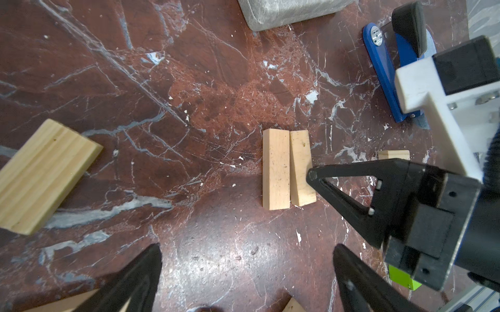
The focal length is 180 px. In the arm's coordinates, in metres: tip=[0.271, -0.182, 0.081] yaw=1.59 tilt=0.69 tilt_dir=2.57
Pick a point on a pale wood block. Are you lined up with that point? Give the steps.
Pale wood block: pixel (276, 138)
Going straight down, the gripper lands at: (213, 222)
Gap right in the picture ≈ 0.059 m
Gap up in the picture ≈ 0.075 m
Picture right, in the arm's axes = (cos(yaw), sin(yaw)) = (cos(1.59), sin(1.59)) = (-0.019, 1.000)
Picture up, in the arm's axes = (-sin(yaw), cos(yaw)) = (-1.000, -0.019)
Move = gap right · picture right + gap up · picture up = 0.059 · (-0.019, 1.000) + 0.075 · (-1.000, -0.019) = (-0.076, 0.058) m
Goal = tip + move = (0.271, -0.182) + (-0.076, 0.058) = (0.195, -0.124) m
Distance to move = √((-0.076)² + 0.058²) = 0.096 m
Lined up (within 0.02 m)? 0.096 ≥ 0.02, so no
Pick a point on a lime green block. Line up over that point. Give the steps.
Lime green block: pixel (394, 275)
Going straight down, the gripper lands at: (213, 222)
Gap right in the picture ≈ 0.269 m
Gap up in the picture ≈ -0.099 m
Picture right, in the arm's axes = (cos(yaw), sin(yaw)) = (cos(1.59), sin(1.59)) = (-0.019, 1.000)
Picture up, in the arm's axes = (-sin(yaw), cos(yaw)) = (-1.000, -0.019)
Move = gap right · picture right + gap up · picture up = 0.269 · (-0.019, 1.000) + (-0.099) · (-1.000, -0.019) = (0.094, 0.271) m
Goal = tip + move = (0.271, -0.182) + (0.094, 0.271) = (0.365, 0.089) m
Distance to move = √(0.094² + 0.271²) = 0.287 m
Lined up to begin with (within 0.02 m)? 0.287 ≥ 0.02, so no
